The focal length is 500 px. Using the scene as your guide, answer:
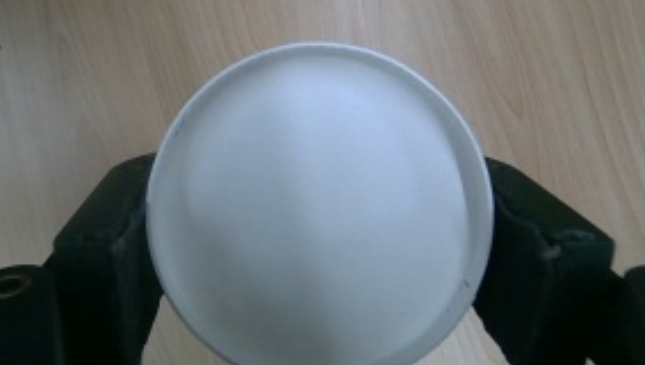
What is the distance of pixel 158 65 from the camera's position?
1.073ft

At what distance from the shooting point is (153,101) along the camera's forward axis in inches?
12.85

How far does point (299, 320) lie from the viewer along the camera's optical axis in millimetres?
81

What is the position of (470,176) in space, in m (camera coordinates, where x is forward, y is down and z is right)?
(0.083, -0.001, 0.024)

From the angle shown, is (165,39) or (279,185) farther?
(165,39)

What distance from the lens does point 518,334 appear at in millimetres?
81

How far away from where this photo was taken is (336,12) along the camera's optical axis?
33.9 centimetres

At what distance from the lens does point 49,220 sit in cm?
31.8

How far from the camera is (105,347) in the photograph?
7.0 cm

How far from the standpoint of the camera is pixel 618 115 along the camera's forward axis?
353 mm

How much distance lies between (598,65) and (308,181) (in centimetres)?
33.8

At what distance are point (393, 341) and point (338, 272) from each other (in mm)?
14

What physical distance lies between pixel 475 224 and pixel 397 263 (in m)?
0.01

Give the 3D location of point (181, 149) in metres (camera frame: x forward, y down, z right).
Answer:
(0.081, -0.006, -0.024)

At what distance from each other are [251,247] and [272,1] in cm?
28.8

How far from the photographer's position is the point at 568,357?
7.9 centimetres

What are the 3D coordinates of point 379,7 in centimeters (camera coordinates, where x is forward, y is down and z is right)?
(34.1, -12.0, 3.8)

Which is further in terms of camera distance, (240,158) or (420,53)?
(420,53)

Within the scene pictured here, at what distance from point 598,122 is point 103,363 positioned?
1.183 ft

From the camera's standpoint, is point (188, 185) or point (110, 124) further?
point (110, 124)

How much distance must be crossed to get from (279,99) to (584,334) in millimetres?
58
